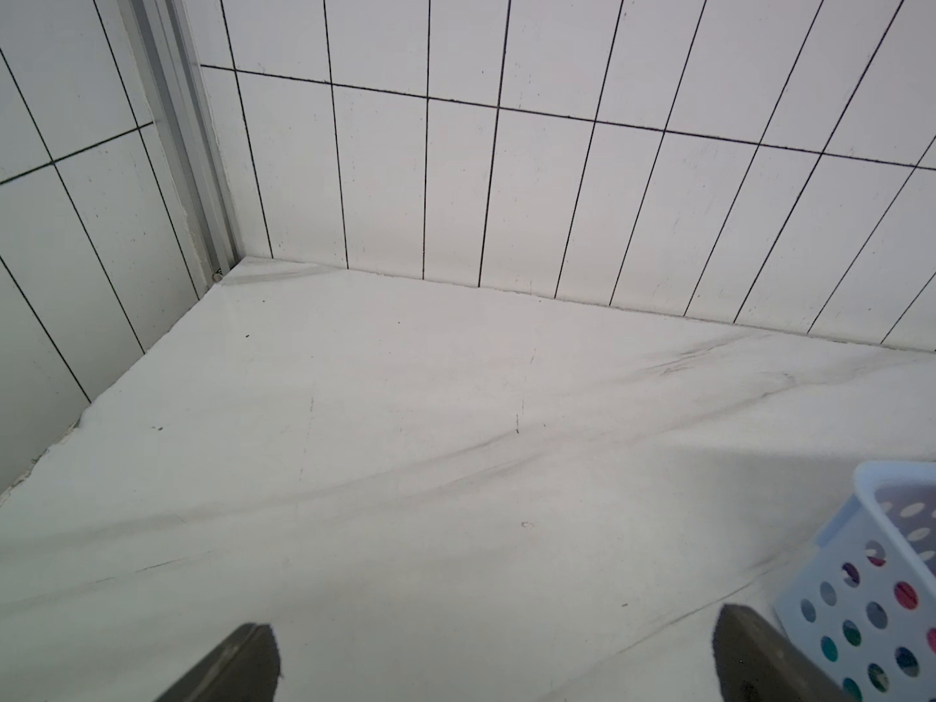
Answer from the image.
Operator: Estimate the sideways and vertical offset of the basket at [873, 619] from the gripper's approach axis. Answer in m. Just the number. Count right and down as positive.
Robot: (+0.156, +0.061)
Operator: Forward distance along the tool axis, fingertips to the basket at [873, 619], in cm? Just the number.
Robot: 4.9
